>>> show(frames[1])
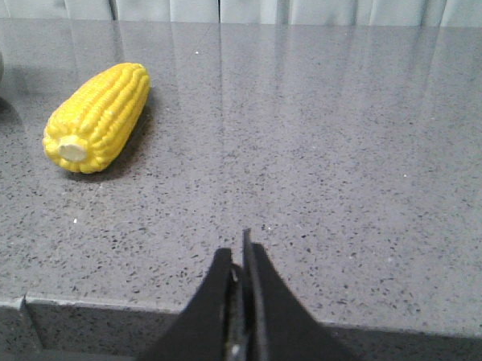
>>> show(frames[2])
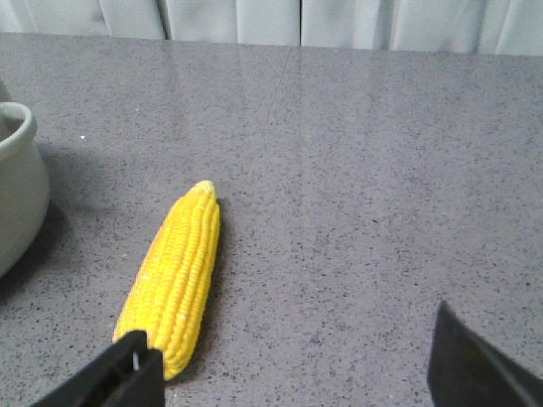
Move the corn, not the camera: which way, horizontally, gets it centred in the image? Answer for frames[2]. right
